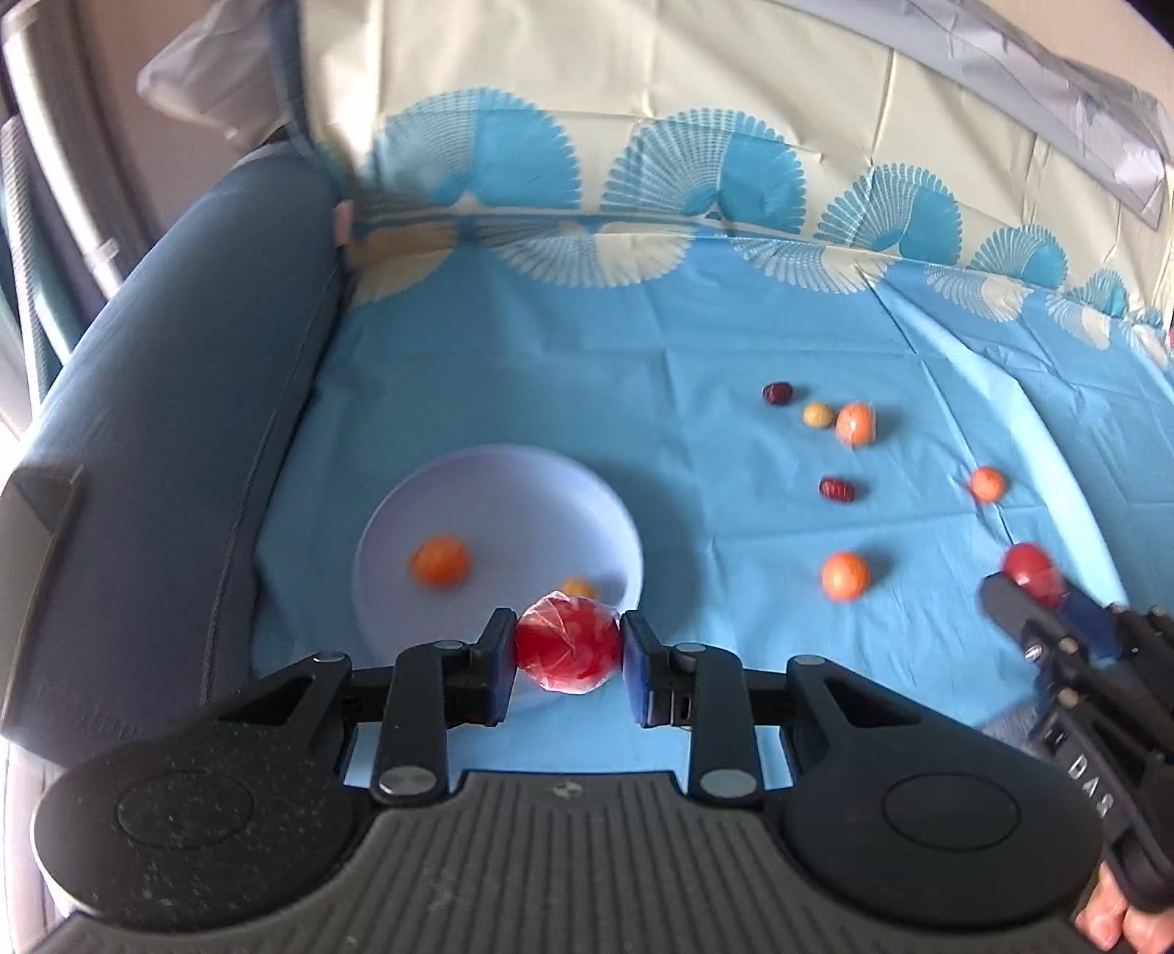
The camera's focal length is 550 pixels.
If a robot asked for the item further right, in the camera's view, chose wrongly, which did it take, the red wrapped fruit at (567, 643) or the small yellow fruit at (817, 414)?
[1] the red wrapped fruit
[2] the small yellow fruit
Answer: 1
If y increases upward from the bottom of the image, is the y of the orange fruit at (440, 562) minus the y of the small yellow fruit at (817, 414) positive or negative?
[1] negative
[2] positive
Answer: 1
Were this image turned on its side clockwise, would the red wrapped fruit at (567, 643) be shown above or below the small yellow fruit at (817, 414)?
[1] below
[2] above
Answer: 2
If this image were a map with north pointing down, which of the orange fruit at (440, 562) or the small yellow fruit at (817, 414) would lie further north?
[1] the orange fruit
[2] the small yellow fruit
Answer: 1
Someone ordered these by distance from the lens, farthest first: the small yellow fruit at (817, 414), then the red wrapped fruit at (567, 643). Is that correct or wrong?
[1] correct
[2] wrong
Answer: 1
